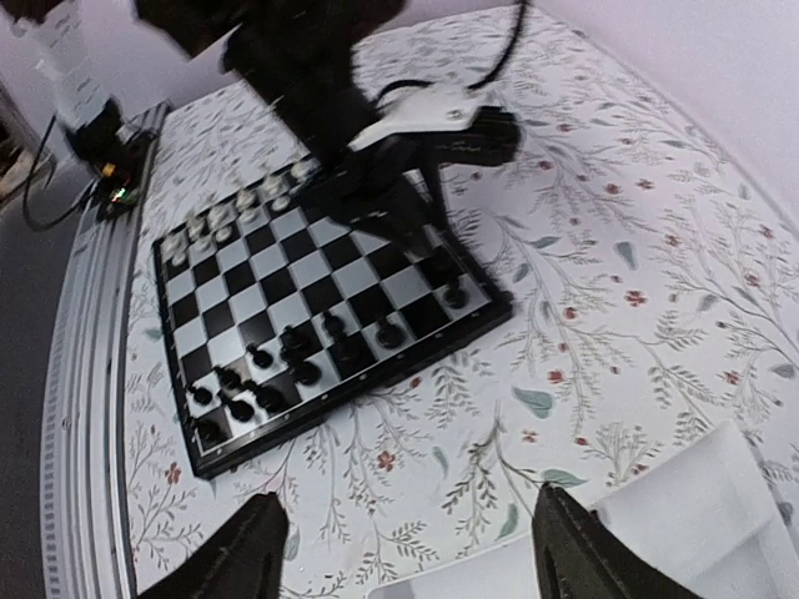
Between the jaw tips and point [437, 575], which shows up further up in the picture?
In the picture, the jaw tips appear further up.
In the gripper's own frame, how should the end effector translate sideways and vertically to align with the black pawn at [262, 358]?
Shift 10.9 cm to the left and 9.4 cm down.
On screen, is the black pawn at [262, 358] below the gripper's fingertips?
No.
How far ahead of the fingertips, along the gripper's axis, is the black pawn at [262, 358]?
Roughly 20.8 cm ahead of the tips.
